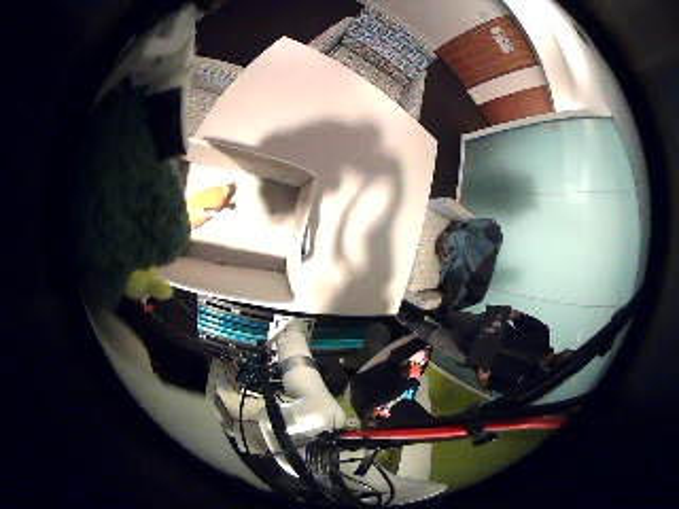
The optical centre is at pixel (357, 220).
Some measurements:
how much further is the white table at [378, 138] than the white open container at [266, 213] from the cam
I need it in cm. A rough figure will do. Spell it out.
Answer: Eighteen centimetres
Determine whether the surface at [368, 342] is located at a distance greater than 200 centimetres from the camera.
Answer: No
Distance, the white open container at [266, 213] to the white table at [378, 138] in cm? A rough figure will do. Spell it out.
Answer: Forty-three centimetres
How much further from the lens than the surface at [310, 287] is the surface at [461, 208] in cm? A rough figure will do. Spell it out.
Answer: Seventy-four centimetres
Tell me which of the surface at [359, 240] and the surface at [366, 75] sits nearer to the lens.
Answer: The surface at [359, 240]
